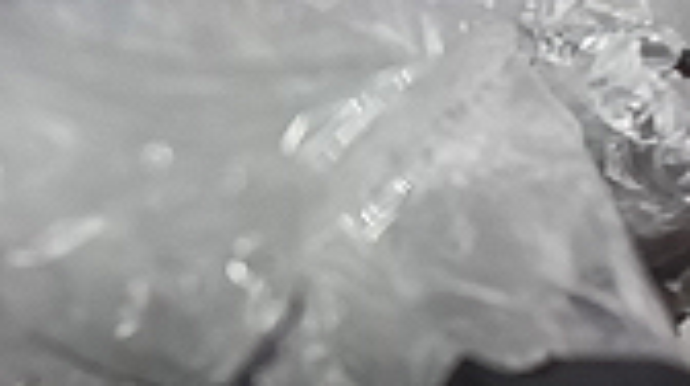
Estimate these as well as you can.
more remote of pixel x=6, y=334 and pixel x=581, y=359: pixel x=6, y=334
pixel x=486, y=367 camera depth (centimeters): 7
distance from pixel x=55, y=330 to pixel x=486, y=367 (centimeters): 15
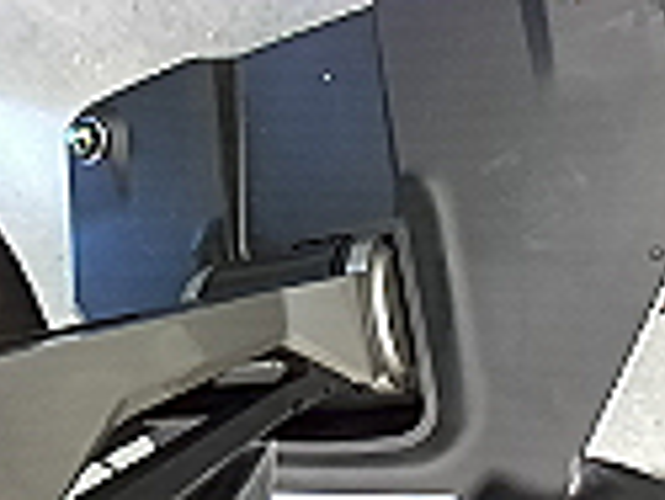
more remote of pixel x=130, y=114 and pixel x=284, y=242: pixel x=130, y=114
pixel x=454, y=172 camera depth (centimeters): 39
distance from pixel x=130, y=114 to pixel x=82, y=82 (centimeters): 51
